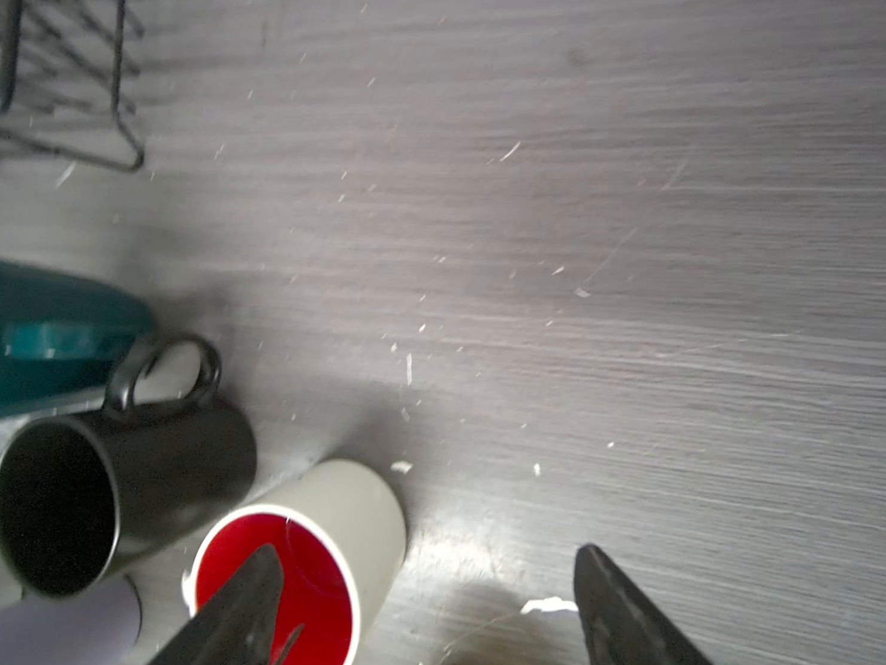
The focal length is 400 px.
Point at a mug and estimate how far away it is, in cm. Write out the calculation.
Location: (113, 478)
Opposite edges: (86, 412), (161, 547)
Size in the image = √((161 − 86)² + (547 − 412)²) = 154 px
Actual size ≈ 7.7 cm
Distance = focal length × actual size ÷ size in the image = 400 × 7.7 ÷ 154 = 20.0 cm
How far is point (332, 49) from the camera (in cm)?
27.1
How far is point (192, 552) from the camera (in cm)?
28.5
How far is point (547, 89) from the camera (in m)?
0.238
